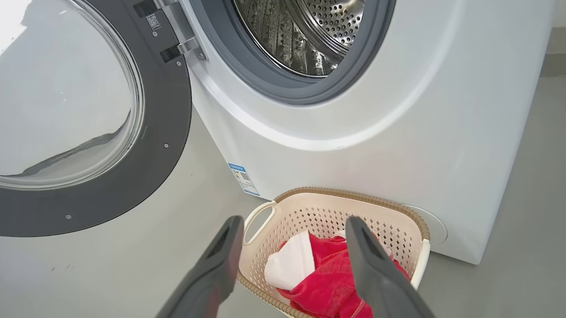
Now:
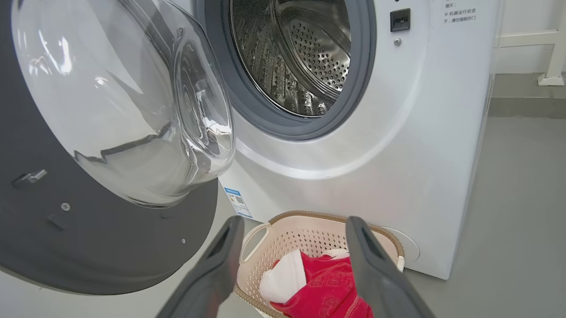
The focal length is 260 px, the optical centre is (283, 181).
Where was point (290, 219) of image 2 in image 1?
[298, 196]
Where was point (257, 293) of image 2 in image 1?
[263, 277]
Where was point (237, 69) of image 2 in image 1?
[232, 24]
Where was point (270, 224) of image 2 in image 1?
[275, 202]
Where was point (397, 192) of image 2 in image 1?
[423, 164]
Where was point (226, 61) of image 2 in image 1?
[218, 15]
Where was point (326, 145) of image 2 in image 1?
[336, 110]
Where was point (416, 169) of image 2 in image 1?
[449, 134]
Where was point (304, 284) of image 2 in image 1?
[312, 270]
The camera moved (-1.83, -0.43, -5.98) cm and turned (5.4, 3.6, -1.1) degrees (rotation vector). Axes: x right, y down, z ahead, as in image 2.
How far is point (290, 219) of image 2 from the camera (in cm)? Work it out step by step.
In image 1: (298, 196)
Lens distortion: small
With the camera's turn undone = (298, 196) rotated by (-5.4, -3.6, 1.1) degrees = (281, 221)
Parallax in x = 281 - 290 = -9 px, too small to triangulate
Depth by eye ~ 55.9 cm
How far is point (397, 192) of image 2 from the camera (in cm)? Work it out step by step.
In image 1: (423, 164)
Lens distortion: small
With the camera's turn undone = (423, 164) rotated by (-5.4, -3.6, 1.1) degrees = (402, 191)
Parallax in x = 402 - 397 = 5 px, too small to triangulate
Depth by eye ~ 40.4 cm
